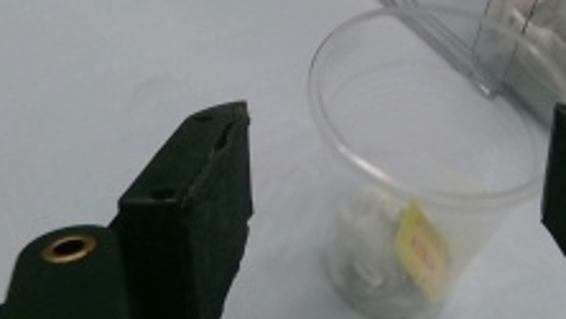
Prompt: Depth of pixel (559, 279) from the viewer, in centimeters? A rough figure will do.
Response: Pixel (559, 279) sits 21 cm from the camera.

Prompt: camera to pixel (207, 136) distance pls
[centimeters] A rough figure will do.
Response: The z-distance from the camera to pixel (207, 136) is 9 cm.

Prompt: Distance, pixel (429, 65) to pixel (207, 136), in centimeters? A rough figure will do.
Response: The direct distance between pixel (429, 65) and pixel (207, 136) works out to 10 cm.

Prompt: Pixel (409, 236) is how far from the camera, in centimeters? A rough figure will do.
Response: Relative to the camera, pixel (409, 236) sits at a depth of 14 cm.

Prompt: Need depth of pixel (8, 253) from the camera. [centimeters] A rough figure will do.
Response: From the viewpoint of this photo, pixel (8, 253) is 22 cm away.

Prompt: What's the distance to pixel (258, 259) from the camera position, in centimeters? A rough figure will do.
Response: Pixel (258, 259) is at a depth of 21 cm.

Prompt: Can you tell how far pixel (429, 65) is from the camera, in centimeters? A rough figure will do.
Response: The camera's distance to pixel (429, 65) comes out to 17 cm.

